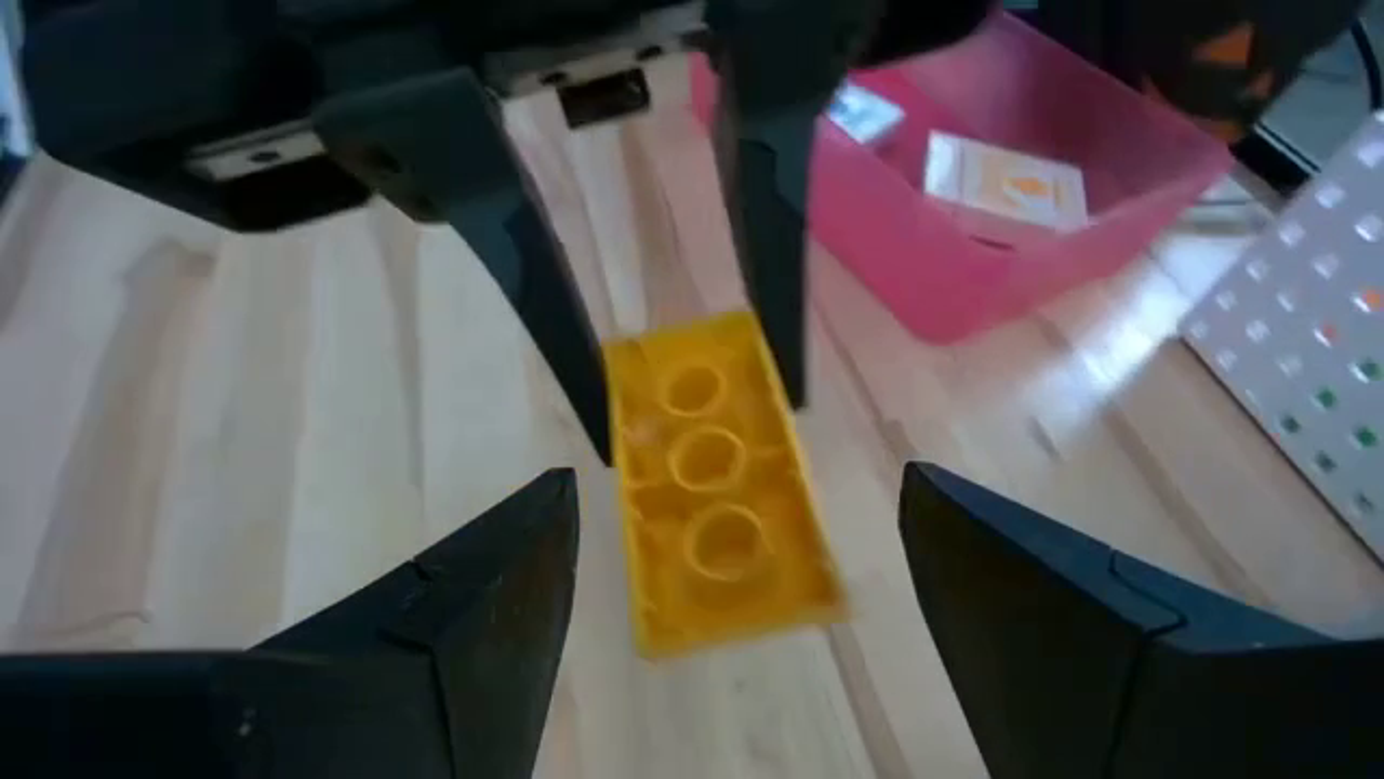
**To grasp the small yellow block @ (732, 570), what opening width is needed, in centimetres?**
3.1 centimetres

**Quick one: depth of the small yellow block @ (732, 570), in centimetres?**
11.1 centimetres

